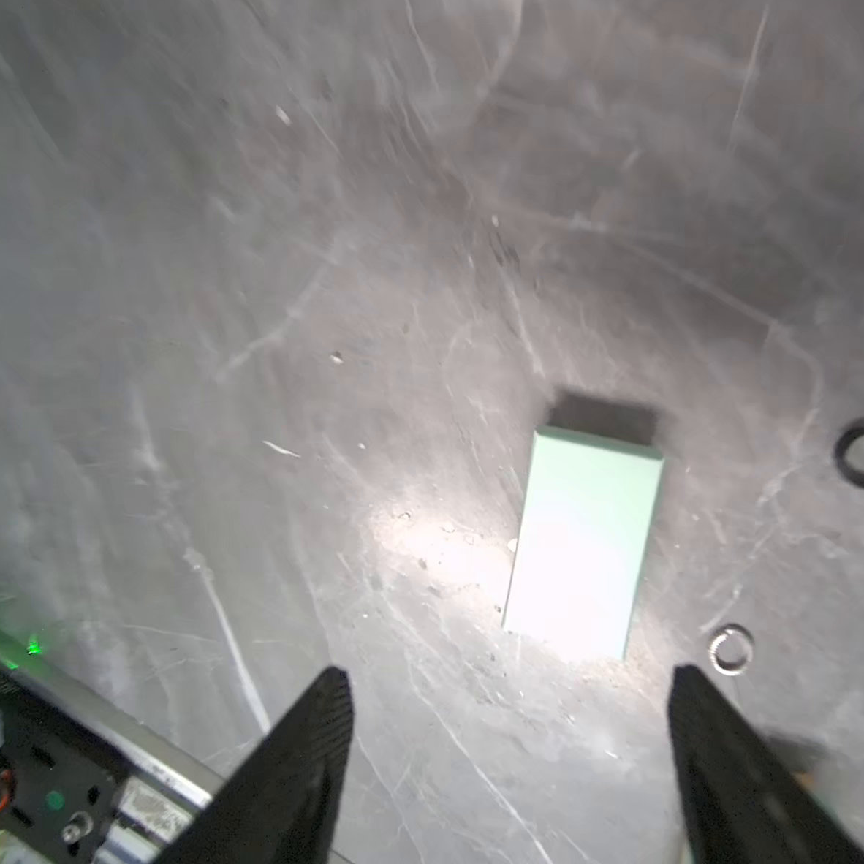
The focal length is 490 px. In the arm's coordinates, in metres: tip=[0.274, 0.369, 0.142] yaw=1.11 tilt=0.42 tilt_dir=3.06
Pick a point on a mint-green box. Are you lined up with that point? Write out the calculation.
Mint-green box: pixel (586, 542)
Going straight down, the gripper lands at: (539, 531)
Error right in the image ≈ 0.019 m
Error up in the image ≈ -0.003 m
Image right, in the arm's axes = (cos(yaw), sin(yaw)) = (cos(1.11), sin(1.11)) = (0.445, 0.896)
Image up, in the arm's axes = (-sin(yaw), cos(yaw)) = (-0.896, 0.445)
Move = error right × image right + error up × image up = 0.019 × (0.445, 0.896) + (-0.003) × (-0.896, 0.445) = (0.011, 0.016) m
Goal = tip + move = (0.274, 0.369) + (0.011, 0.016) = (0.285, 0.385) m
Distance to move = √(0.011² + 0.016²) = 0.019 m
Lined up (within 0.02 m)? 0.019 < 0.02, so yes
